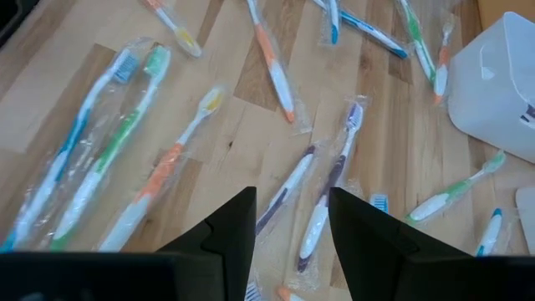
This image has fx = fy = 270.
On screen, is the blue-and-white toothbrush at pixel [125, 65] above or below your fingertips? Above
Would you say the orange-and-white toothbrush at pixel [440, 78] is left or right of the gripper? right
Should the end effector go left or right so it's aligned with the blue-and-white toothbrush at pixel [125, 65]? left
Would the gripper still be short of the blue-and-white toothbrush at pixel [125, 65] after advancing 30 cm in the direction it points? Nope
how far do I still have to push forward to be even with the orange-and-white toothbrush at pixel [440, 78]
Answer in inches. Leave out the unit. 10.8
